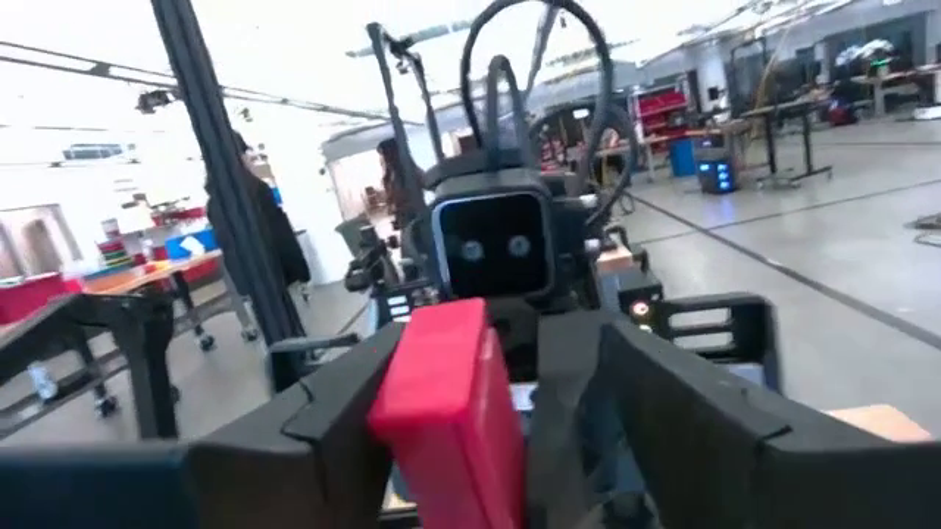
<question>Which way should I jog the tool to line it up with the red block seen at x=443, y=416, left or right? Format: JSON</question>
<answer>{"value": "left"}</answer>
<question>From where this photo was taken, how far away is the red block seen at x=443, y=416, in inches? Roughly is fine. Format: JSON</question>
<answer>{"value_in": 3}</answer>
